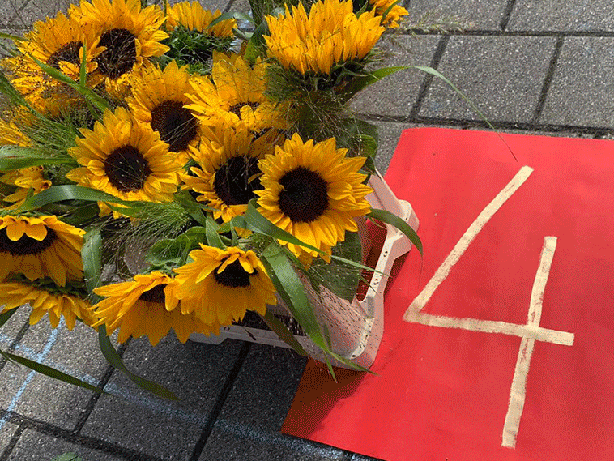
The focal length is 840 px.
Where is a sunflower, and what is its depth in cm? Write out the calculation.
Pixel: (313, 194)
Edges: (292, 136), (329, 261)
Apparent span = sqrt((329 - 292)^2 + (261 - 136)^2) = 130 px
Actual span ≈ 12.3 cm
Depth = focal length * actual span / apparent span = 840 * 12.3 / 130 = 79.5 cm
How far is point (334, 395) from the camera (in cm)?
111.5
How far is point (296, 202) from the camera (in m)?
0.795
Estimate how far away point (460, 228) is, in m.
1.215
